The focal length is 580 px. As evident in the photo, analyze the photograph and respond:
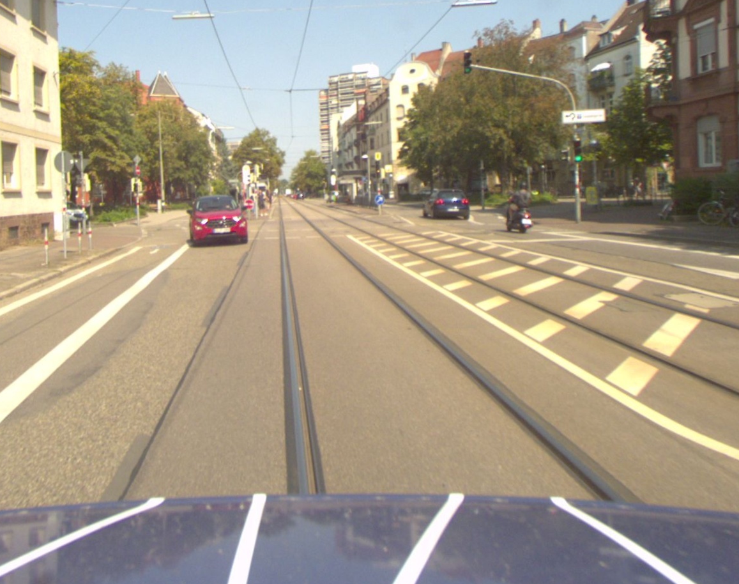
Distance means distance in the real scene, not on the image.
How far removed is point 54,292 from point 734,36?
25.2 metres

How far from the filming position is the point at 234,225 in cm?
1741

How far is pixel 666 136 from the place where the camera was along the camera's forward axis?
3277 cm

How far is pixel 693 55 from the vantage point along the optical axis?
25527 mm

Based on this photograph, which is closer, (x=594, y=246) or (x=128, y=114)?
(x=594, y=246)

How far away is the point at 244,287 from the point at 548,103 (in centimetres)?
3606

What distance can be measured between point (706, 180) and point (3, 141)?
1044 inches

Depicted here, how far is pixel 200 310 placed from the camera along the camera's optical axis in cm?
839

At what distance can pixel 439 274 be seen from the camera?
1250cm

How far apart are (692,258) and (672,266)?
1499 mm

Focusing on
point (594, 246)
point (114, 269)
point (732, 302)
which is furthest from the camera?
point (594, 246)

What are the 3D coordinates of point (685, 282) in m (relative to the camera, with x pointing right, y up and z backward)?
(5.10, 0.28, -11.08)

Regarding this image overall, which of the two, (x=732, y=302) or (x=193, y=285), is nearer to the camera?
(x=732, y=302)

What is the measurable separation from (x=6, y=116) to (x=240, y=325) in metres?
14.7

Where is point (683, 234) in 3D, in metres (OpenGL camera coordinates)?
(8.87, 1.89, -19.15)

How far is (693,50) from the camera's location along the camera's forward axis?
2542cm

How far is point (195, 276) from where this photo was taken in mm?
11638

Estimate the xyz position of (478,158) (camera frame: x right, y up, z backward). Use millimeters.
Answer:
(7440, 9990, -44110)

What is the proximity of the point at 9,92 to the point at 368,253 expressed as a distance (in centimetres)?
1303

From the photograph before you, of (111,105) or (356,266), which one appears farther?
(111,105)

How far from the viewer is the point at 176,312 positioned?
8124mm

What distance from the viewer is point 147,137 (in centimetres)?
4982

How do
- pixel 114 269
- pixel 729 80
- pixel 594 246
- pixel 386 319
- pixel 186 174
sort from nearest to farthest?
pixel 386 319, pixel 114 269, pixel 594 246, pixel 729 80, pixel 186 174
